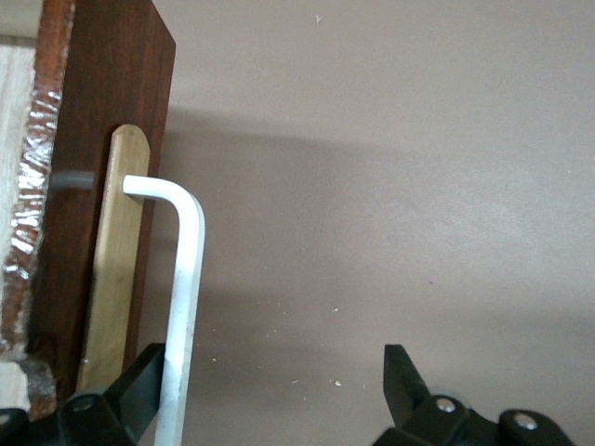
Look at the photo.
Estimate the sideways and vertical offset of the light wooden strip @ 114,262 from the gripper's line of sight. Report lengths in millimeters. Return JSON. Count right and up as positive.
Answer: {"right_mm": -65, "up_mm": 49}
